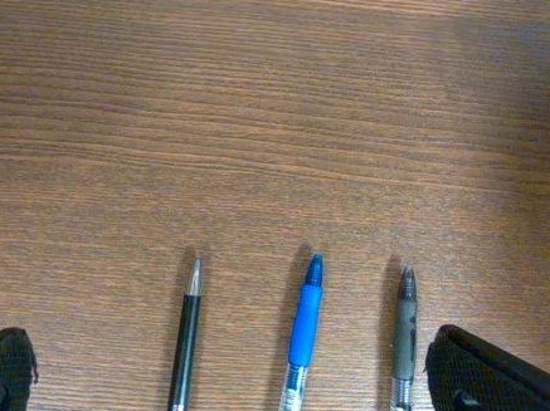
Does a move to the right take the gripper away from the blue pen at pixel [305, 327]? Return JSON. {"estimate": false}
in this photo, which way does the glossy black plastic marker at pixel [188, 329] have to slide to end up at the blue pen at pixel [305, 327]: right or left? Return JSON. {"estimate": "right"}
